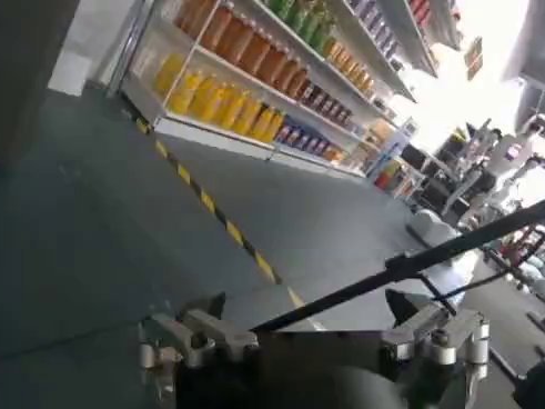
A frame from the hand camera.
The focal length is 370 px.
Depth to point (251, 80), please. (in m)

That's 1.927 m.

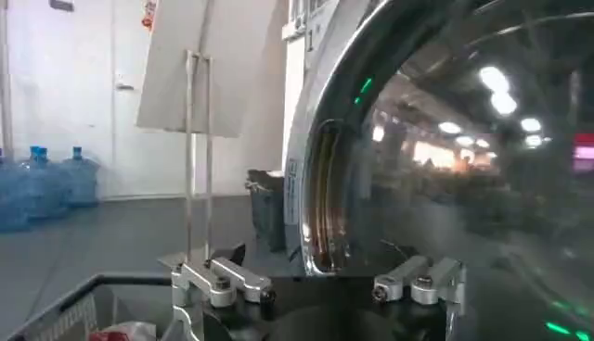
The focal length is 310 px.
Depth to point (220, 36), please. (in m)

That's 1.514 m.

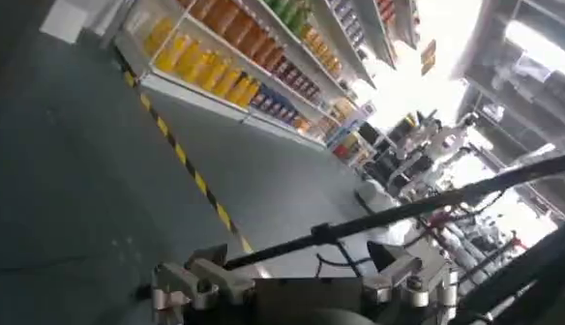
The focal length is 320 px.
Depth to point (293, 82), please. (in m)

That's 2.693 m.

